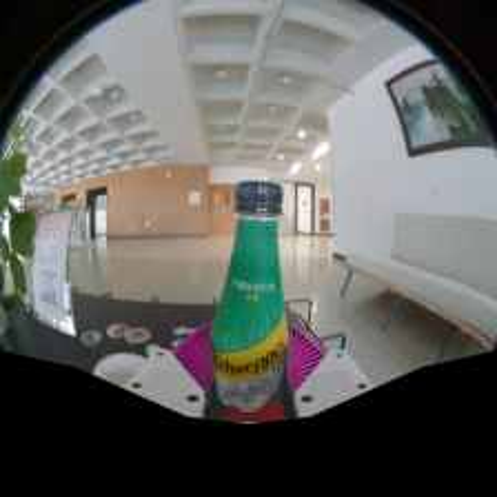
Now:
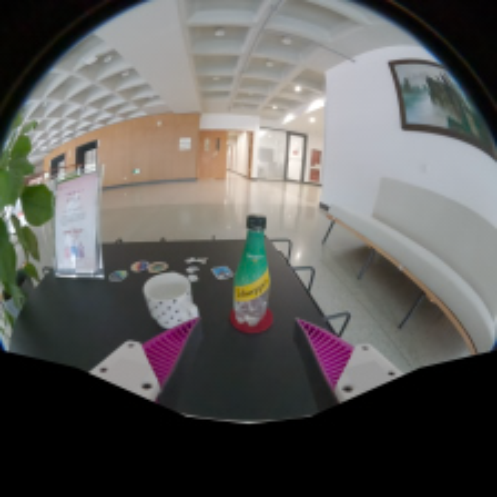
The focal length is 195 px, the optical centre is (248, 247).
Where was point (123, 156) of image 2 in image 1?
[133, 206]
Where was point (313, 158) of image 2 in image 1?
[322, 208]
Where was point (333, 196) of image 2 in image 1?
[348, 245]
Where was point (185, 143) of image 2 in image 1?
[194, 197]
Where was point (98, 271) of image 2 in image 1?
[70, 327]
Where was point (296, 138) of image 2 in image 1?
[304, 189]
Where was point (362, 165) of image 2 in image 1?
[374, 205]
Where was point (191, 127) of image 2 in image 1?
[201, 181]
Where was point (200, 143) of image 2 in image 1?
[210, 197]
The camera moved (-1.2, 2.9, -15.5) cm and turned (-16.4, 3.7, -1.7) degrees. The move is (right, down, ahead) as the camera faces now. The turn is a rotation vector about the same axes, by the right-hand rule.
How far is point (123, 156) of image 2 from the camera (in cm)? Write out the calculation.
In image 1: (133, 206)
Lens distortion: too large to triangulate
Depth by eye ≈ 577.9 cm
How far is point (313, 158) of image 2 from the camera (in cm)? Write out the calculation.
In image 1: (322, 208)
Lens distortion: too large to triangulate
Depth by eye ≈ 732.3 cm
